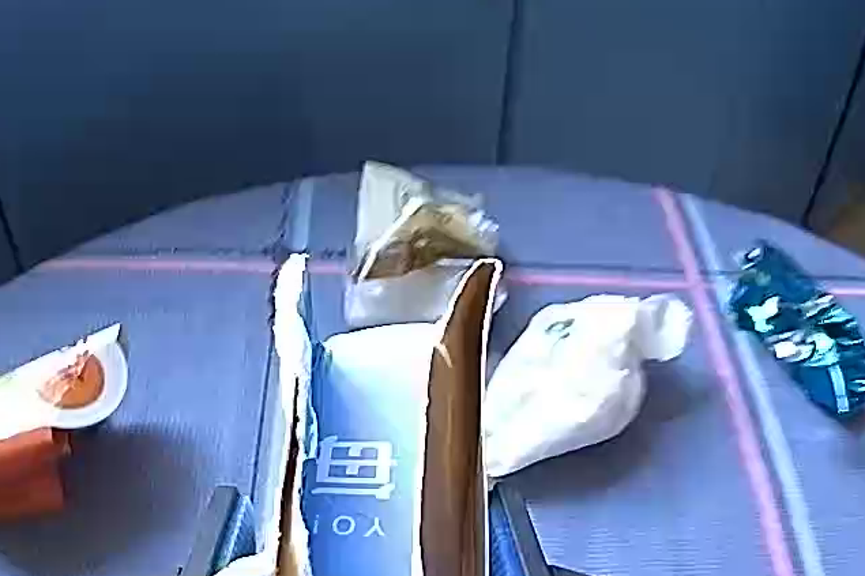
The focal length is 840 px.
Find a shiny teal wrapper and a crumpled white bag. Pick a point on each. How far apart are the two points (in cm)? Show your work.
Shiny teal wrapper: pixel (798, 328), depth ≈ 28.3 cm
Crumpled white bag: pixel (574, 376), depth ≈ 26.3 cm
Gap across the image ≈ 9.5 cm
Depth gap = 28.3 − 26.3 = 2.0 cm
Distance = √(gap across the image² + depth gap²) = √(9.5² + 2.0²) = 9.7 cm
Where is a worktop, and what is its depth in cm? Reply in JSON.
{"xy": [846, 573], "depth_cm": 23.3}
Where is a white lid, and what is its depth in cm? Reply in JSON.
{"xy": [0, 409], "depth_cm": 23.3}
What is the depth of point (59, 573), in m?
0.234
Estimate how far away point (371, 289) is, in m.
0.303
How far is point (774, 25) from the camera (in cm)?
80.5
